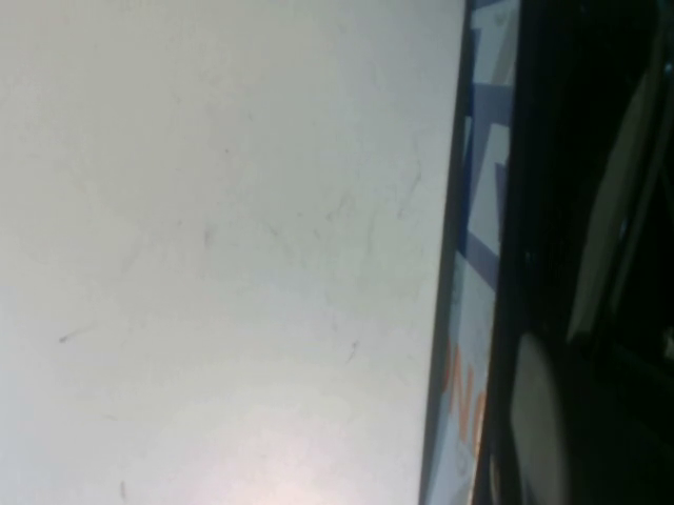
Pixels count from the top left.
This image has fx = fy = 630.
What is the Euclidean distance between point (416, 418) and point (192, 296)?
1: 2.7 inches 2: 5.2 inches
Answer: 1: 2.7 inches
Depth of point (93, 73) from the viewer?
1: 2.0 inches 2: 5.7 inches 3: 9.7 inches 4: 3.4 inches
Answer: 2: 5.7 inches
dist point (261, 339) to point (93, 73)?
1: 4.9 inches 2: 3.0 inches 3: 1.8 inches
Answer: 2: 3.0 inches
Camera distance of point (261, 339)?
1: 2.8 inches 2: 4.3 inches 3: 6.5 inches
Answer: 3: 6.5 inches
